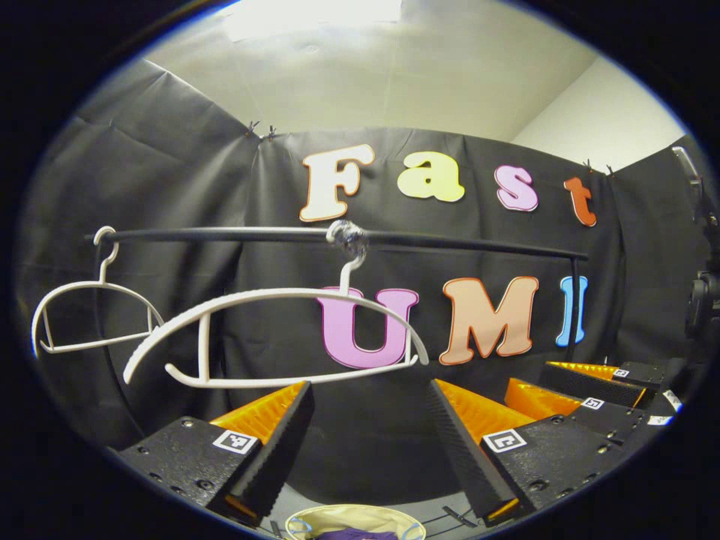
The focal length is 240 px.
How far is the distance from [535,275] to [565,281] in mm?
143

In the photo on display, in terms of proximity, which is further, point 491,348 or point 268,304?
point 268,304

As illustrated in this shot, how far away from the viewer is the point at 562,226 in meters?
0.622

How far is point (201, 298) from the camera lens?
0.598 metres

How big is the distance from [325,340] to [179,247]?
51.5cm

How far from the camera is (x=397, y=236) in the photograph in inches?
9.51

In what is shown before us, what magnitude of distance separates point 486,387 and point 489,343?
0.573 feet

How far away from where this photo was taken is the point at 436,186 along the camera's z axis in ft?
2.268

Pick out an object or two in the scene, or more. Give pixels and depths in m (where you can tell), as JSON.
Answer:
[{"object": "purple knitted garment", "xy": [350, 534]}, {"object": "round cream laundry hamper", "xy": [313, 518]}, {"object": "black horizontal clothes rail", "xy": [292, 235], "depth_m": 0.224}]

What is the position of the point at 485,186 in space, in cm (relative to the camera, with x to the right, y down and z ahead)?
(40.7, -31.4, 66.6)

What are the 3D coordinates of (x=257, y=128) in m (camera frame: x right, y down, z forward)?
(-0.467, -0.720, 0.832)

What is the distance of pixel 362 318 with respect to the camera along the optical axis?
2.171 ft

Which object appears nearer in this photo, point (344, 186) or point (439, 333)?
point (439, 333)

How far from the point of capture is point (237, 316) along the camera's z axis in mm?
698

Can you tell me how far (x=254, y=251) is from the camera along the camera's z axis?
0.740 metres

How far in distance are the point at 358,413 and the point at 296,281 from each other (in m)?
0.493

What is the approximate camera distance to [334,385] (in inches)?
24.32
